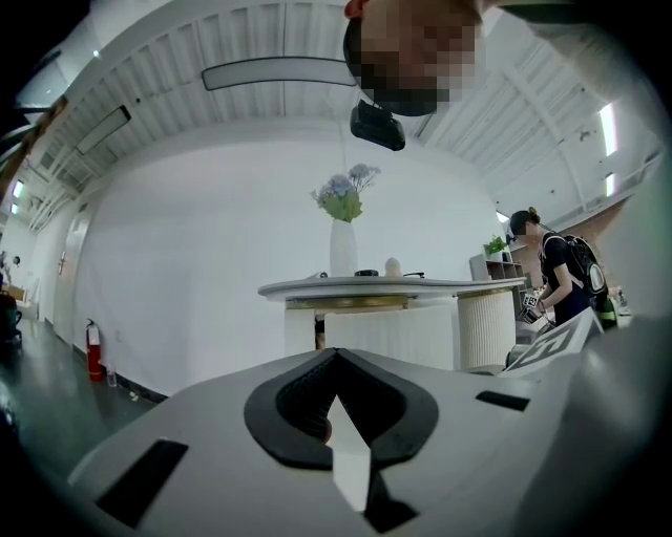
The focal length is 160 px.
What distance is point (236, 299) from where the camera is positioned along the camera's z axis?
2.521 feet

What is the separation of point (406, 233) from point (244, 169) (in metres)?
1.296

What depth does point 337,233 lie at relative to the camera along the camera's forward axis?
41.7 cm

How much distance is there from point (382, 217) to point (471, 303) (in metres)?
0.756

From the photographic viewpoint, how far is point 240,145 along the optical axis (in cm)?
103.9

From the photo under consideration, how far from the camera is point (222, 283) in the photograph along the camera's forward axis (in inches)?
30.41

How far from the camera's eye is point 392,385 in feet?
0.199

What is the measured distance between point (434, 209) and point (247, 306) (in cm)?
154.2

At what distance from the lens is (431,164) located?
138.1cm

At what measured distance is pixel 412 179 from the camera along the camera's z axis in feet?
4.032

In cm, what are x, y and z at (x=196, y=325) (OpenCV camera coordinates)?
(-79.1, 31.9, 69.1)

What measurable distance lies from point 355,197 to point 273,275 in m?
0.636

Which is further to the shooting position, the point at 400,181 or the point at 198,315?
the point at 400,181

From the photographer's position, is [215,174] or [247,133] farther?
[247,133]

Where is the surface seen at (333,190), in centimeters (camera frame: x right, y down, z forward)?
(-1.1, -21.2, 39.9)

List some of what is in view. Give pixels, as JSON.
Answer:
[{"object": "person", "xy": [558, 277]}]

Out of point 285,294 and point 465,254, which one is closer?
point 285,294

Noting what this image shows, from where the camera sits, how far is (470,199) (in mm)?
1367
